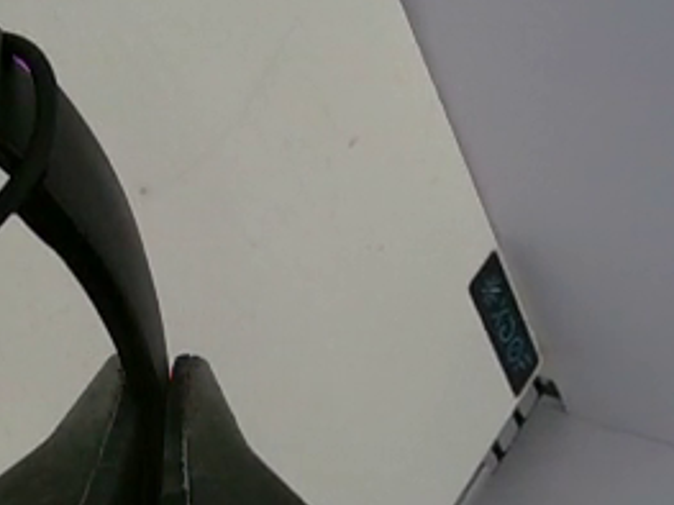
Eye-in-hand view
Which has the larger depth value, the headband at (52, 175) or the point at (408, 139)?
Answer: the point at (408, 139)
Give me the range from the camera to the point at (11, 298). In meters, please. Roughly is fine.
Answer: 0.37 m
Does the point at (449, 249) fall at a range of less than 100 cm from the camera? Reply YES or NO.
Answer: YES
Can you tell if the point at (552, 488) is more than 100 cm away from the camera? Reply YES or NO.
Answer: NO
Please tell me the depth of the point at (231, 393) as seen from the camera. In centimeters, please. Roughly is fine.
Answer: 47 cm
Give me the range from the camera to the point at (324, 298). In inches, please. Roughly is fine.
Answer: 20 in
